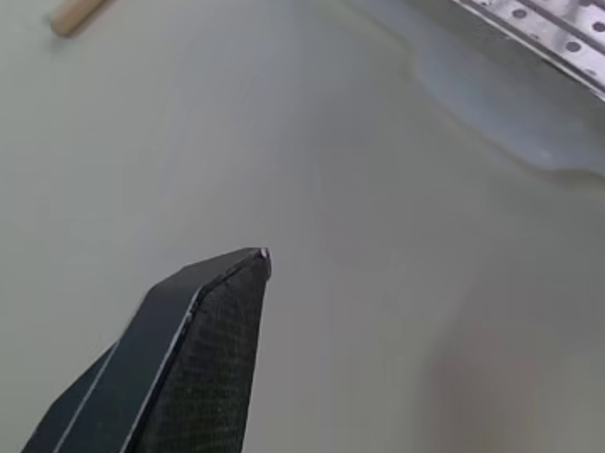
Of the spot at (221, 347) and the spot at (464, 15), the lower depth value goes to the spot at (221, 347).
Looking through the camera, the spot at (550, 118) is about 0.170 metres away.
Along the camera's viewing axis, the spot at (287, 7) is 0.213 metres out.
